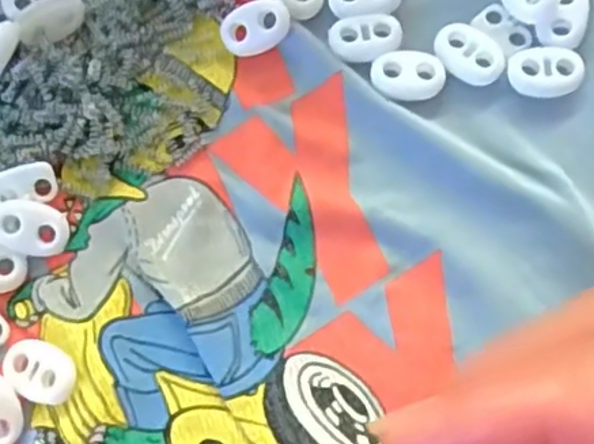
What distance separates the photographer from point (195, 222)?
22.8cm

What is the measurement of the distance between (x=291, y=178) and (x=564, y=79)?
8.7 centimetres

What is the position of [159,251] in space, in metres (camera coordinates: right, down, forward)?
(-0.040, 0.009, 0.225)

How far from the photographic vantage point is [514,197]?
22.4 centimetres

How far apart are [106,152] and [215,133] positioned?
3.3 centimetres

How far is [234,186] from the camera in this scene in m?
0.230

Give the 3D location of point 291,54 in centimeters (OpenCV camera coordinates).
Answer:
(-0.2, -5.2, 24.0)

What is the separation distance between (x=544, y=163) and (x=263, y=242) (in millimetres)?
85

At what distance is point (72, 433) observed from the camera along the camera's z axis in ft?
0.685

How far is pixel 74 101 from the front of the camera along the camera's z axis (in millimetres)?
233

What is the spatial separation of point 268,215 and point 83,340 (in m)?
0.063

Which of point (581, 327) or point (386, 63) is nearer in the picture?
point (581, 327)

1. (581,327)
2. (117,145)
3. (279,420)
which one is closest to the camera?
(581,327)

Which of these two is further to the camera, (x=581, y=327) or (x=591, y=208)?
(x=591, y=208)

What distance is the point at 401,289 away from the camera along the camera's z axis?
221 millimetres

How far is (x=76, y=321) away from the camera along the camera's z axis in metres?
0.219

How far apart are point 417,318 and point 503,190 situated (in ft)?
0.147

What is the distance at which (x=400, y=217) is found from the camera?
8.88 inches

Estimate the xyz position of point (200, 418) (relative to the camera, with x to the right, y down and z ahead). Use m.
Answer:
(-0.027, 0.054, 0.214)

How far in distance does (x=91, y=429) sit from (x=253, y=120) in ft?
0.327

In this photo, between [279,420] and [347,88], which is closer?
[279,420]

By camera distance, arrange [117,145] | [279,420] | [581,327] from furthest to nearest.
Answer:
[117,145], [279,420], [581,327]

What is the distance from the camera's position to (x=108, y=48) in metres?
0.238
